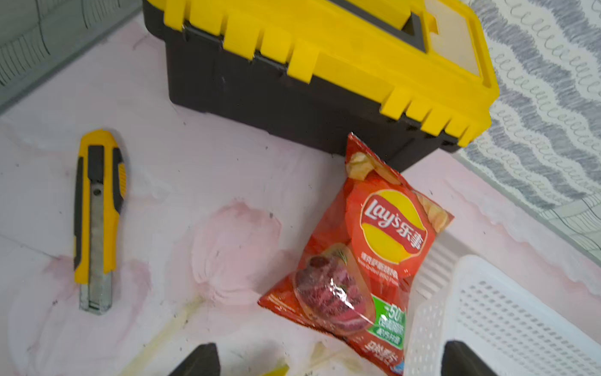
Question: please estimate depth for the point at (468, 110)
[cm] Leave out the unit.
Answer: 29.4

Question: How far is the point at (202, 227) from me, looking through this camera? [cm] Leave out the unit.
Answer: 31.3

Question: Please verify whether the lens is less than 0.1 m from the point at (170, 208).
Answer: No

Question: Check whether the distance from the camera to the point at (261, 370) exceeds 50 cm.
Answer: No

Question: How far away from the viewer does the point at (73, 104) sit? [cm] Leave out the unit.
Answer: 31.8

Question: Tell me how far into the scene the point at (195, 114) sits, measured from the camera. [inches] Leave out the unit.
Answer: 14.3

